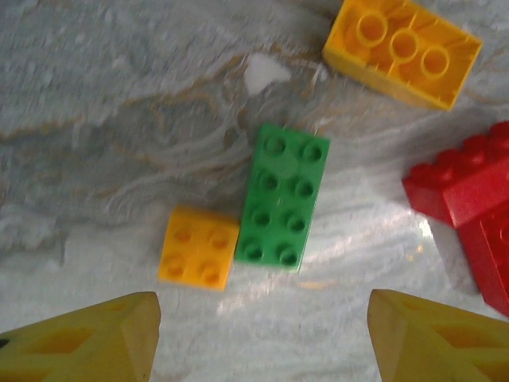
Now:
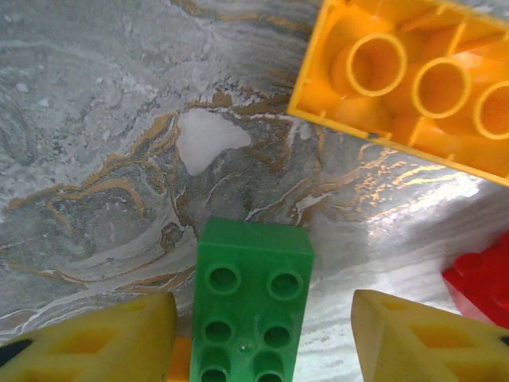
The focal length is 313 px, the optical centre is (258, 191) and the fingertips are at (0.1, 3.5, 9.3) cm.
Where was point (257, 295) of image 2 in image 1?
[295, 161]
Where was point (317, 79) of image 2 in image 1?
[339, 35]
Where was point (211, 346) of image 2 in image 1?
[262, 197]
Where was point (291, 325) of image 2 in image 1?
[313, 185]
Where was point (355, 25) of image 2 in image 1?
[359, 12]
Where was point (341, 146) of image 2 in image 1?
[344, 88]
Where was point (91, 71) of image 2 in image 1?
[198, 21]
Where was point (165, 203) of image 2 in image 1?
[230, 113]
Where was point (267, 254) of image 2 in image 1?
[304, 135]
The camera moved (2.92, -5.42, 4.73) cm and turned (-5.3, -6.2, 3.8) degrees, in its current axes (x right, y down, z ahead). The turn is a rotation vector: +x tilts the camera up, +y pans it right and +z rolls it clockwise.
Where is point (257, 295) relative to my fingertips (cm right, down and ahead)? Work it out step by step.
Match in image 1: (295, 161)
Lens distortion: small
With the camera's turn undone = (295, 161) rotated by (5.3, 6.2, -3.8) degrees = (328, 127)
Parallax in y = 127 - 295 = -168 px
Pixels from centre = 127 - 191 = -64 px
Depth = (focal length * move down - pixels from centre * move ahead) / parallax = (313 * (-5.42) - (-64) * 4.73) / (-168) = (-1696.46 - (-302.72)) / (-168) = -1393.74 / (-168) = 8.3 cm
Right of the camera = (x - centre x) * depth / focal length = (257 - 258) * 8.3 / 313 = 0.0 cm
Down from the camera = (y - centre y) * depth / focal length = (295 - 191) * 8.3 / 313 = 2.8 cm
Offset = (right, down, depth) - fingertips = (0.0, 2.8, 8.3) - (0.1, 3.5, 9.3) = (-0.1, -0.7, -1.0) cm
Would closing now pinch that exact spot? maybe
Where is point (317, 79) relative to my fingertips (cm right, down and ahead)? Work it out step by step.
Match in image 1: (339, 35)
Lens distortion: small
With the camera's turn undone = (339, 35) rotated by (5.3, 6.2, -3.8) degrees = (369, -16)
Parallax in y = -16 - 79 = -95 px
Pixels from centre = -16 - 191 = -207 px
Depth = (focal length * move down - pixels from centre * move ahead) / parallax = (313 * (-5.42) - (-207) * 4.73) / (-95) = (-1696.46 - (-979.11)) / (-95) = -717.35 / (-95) = 7.6 cm
Right of the camera = (x - centre x) * depth / focal length = (317 - 258) * 7.6 / 313 = 1.4 cm
Down from the camera = (y - centre y) * depth / focal length = (79 - 191) * 7.6 / 313 = -2.7 cm
Offset = (right, down, depth) - fingertips = (1.4, -2.7, 7.6) - (0.1, 3.5, 9.3) = (1.3, -6.2, -1.7) cm
Would closing now pinch that exact spot? no
